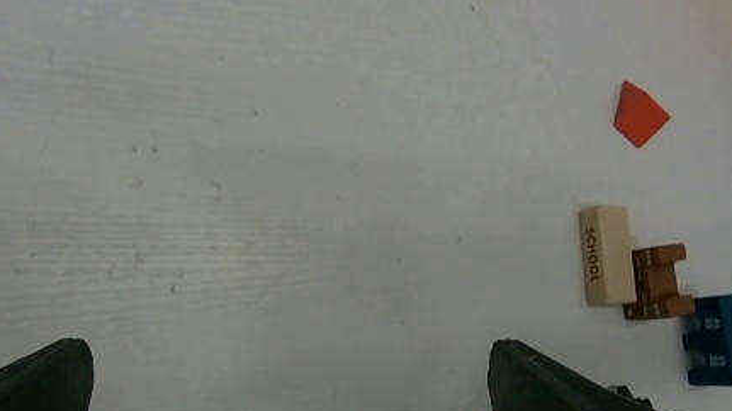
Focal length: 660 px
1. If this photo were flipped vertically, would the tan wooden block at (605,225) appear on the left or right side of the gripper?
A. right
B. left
A.
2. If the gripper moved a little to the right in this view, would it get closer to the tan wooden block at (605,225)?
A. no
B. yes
B.
